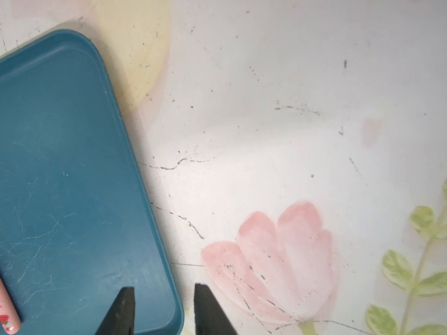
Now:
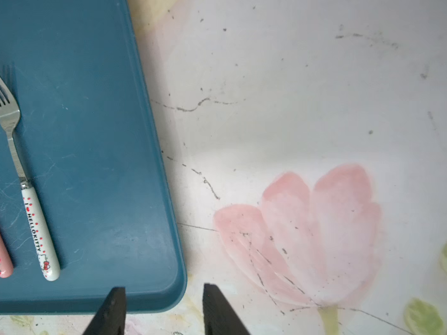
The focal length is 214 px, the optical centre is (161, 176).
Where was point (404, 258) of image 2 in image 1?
[356, 272]
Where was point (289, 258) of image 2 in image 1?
[267, 283]
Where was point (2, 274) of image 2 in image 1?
[10, 331]
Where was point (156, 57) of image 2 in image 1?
[140, 129]
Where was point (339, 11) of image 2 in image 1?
[274, 91]
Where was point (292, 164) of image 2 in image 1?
[257, 205]
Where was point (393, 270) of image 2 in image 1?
[349, 283]
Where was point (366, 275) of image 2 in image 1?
[330, 289]
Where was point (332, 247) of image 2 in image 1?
[300, 269]
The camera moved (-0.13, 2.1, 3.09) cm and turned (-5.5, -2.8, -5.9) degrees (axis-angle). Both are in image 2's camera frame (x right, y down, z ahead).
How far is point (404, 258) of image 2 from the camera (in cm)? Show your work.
In image 1: (356, 272)
Lens distortion: small, but non-square pixels can throw off triangulation
Depth ≈ 13.7 cm
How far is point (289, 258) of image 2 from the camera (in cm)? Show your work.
In image 1: (267, 283)
Lens distortion: small, but non-square pixels can throw off triangulation
Depth ≈ 15.5 cm
